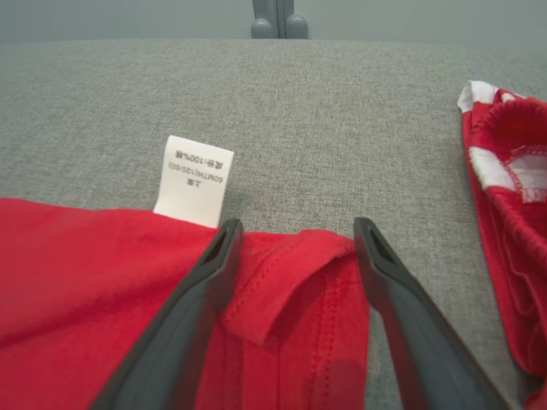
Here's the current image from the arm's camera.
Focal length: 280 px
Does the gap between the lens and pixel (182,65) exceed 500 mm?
no
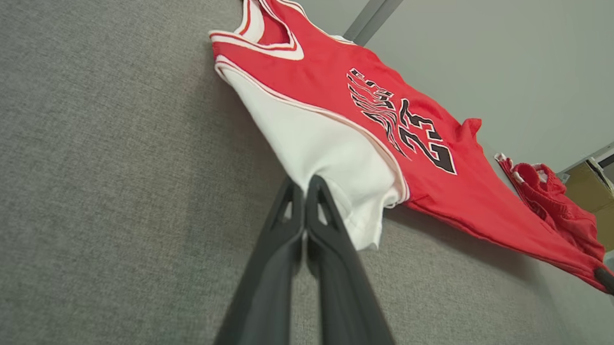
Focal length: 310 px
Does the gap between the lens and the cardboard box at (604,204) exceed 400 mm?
yes
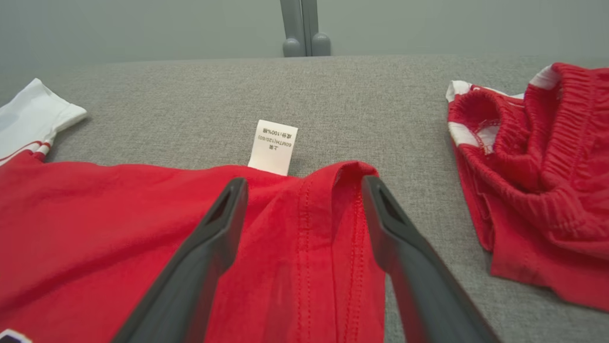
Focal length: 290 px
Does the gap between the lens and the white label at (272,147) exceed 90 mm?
yes
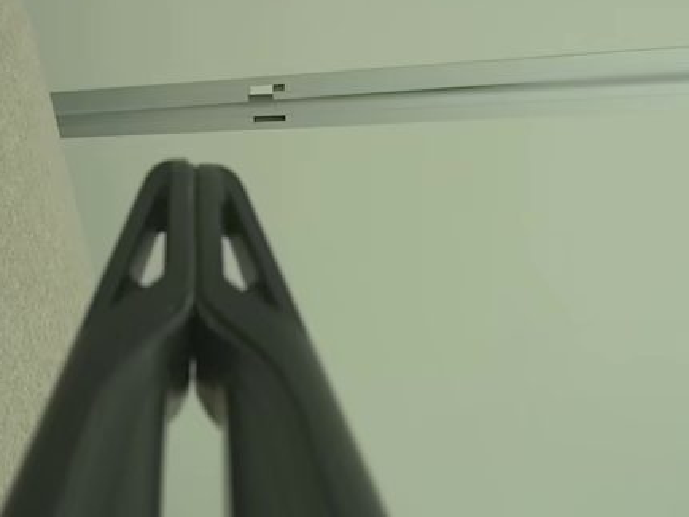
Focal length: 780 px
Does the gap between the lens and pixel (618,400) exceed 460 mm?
yes
